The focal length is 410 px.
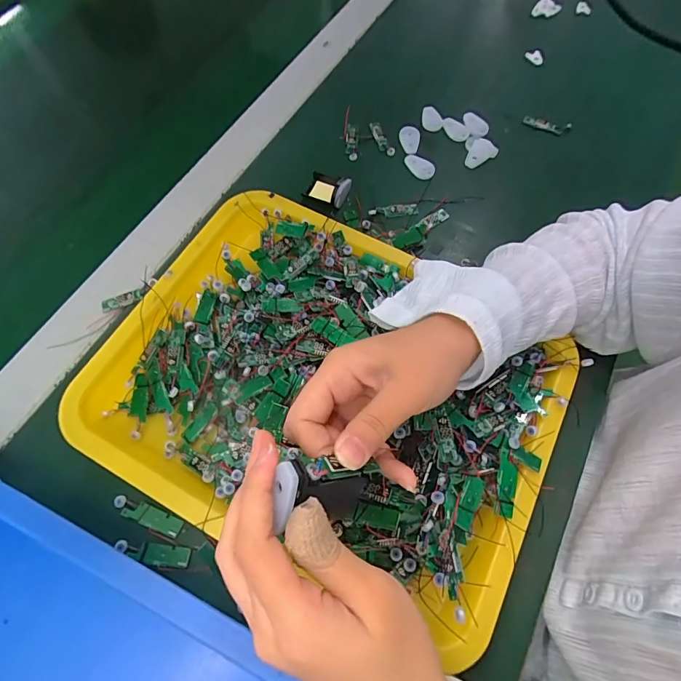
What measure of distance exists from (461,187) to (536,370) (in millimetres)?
212

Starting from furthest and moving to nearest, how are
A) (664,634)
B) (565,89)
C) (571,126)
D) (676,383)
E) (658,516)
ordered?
(565,89) → (571,126) → (676,383) → (658,516) → (664,634)

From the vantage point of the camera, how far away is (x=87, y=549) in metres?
0.252

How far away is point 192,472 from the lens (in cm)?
30.0

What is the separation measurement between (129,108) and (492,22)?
1252mm

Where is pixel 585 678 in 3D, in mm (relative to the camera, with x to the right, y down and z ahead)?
(144, 199, 240)

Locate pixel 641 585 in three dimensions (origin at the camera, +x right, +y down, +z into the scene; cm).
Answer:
(16.9, 13.8, 22.9)

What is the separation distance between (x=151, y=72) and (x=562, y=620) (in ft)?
5.086

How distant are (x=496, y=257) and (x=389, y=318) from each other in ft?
0.301

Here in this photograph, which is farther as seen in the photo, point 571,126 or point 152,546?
point 571,126

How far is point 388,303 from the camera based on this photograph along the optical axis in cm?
29.6

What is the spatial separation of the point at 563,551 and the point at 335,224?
0.316m

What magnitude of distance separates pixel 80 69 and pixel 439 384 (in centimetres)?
155.8

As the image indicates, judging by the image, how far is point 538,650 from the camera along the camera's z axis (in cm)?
32.8

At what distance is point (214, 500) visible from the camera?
0.925 feet

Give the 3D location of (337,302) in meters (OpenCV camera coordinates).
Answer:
(-0.003, -0.030, 0.322)

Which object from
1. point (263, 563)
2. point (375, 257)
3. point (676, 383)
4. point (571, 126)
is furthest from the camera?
point (571, 126)

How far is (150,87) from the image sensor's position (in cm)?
128.4

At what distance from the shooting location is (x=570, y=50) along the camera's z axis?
0.513 m

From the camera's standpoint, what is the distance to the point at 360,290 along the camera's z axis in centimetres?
31.8

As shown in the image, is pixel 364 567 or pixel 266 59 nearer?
pixel 364 567

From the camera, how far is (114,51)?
118.2 cm

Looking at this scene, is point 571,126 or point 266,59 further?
point 266,59
